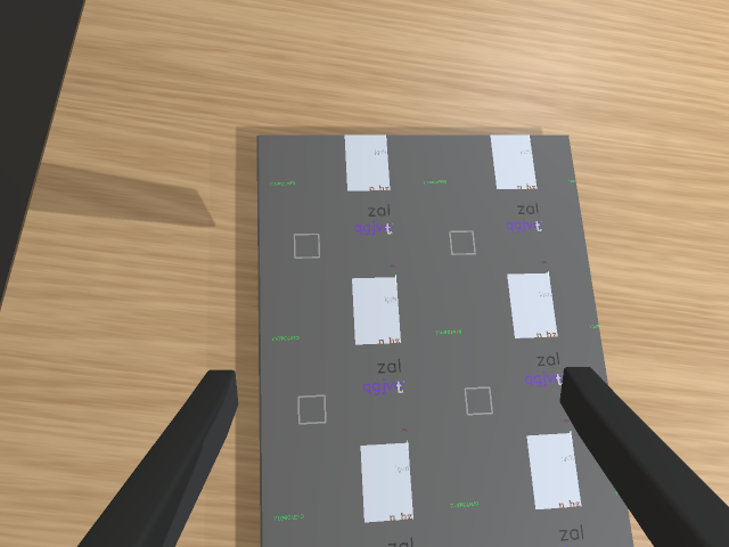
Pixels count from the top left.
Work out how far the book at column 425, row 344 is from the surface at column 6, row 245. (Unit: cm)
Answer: 79.0
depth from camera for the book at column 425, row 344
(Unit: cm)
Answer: 27.8
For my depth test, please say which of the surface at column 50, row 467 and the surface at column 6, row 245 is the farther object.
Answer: surface at column 6, row 245
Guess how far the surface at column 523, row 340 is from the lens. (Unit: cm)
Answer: 28.3
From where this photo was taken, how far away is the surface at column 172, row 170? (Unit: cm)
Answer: 29.9
